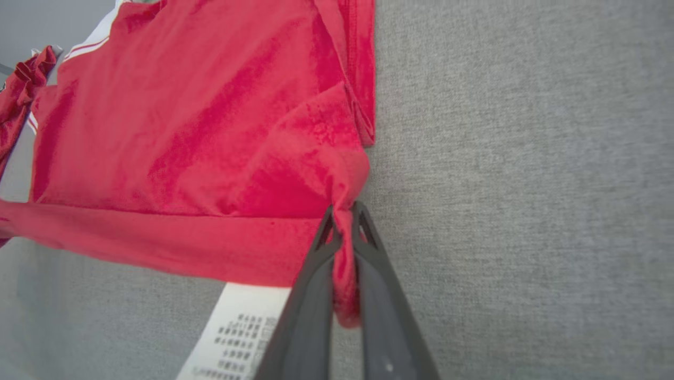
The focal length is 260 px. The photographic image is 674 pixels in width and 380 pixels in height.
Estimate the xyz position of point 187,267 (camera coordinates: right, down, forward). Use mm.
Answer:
(-93, 48, 162)

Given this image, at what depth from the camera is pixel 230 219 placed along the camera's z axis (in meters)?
0.154

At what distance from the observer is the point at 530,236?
0.105 meters

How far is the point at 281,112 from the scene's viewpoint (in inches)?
6.11

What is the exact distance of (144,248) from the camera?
0.576ft

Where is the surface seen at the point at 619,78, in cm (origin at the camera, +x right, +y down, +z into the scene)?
(11.8, -4.6, 10.3)

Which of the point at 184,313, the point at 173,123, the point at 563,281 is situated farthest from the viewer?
the point at 173,123

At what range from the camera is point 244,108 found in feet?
0.544

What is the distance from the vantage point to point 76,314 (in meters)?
0.211

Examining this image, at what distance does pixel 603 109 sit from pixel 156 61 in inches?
11.51

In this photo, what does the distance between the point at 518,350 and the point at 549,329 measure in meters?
0.014

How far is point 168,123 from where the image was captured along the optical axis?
0.190 meters

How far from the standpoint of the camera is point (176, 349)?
0.163 meters

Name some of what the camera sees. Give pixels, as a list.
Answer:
- white care label (235,333)

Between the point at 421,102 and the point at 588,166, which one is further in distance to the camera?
the point at 421,102

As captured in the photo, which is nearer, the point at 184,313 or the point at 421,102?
the point at 421,102

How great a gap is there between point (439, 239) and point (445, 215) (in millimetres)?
11

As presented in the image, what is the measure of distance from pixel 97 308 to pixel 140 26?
25.9 cm
